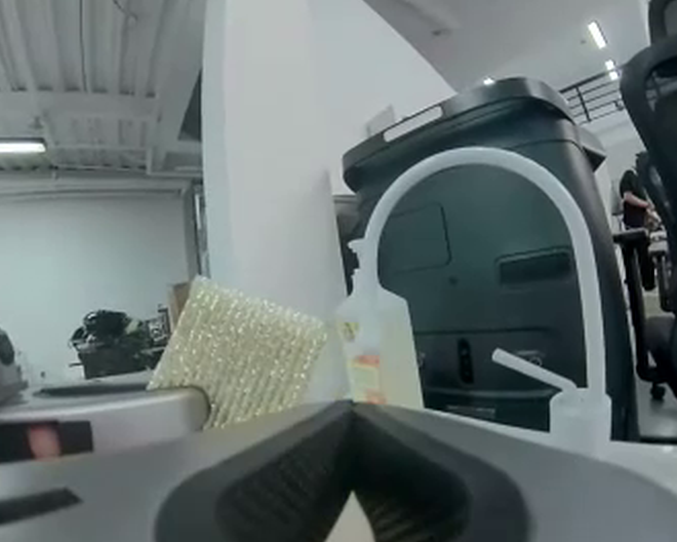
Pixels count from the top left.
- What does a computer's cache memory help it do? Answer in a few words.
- Reach frequently used data faster.
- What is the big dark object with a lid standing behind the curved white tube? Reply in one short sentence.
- It is a large dark plastic bin.
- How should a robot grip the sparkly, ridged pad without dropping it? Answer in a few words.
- Pinch it gently by an edge.
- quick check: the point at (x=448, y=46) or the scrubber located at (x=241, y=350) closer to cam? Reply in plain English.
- The scrubber located at (x=241, y=350) is closest.
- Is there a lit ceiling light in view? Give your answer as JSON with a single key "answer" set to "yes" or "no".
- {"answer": "yes"}
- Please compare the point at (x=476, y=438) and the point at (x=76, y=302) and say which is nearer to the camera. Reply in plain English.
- It's the point at (x=476, y=438).
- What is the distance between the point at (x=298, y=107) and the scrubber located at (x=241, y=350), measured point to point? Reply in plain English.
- They're about 631 mm apart.
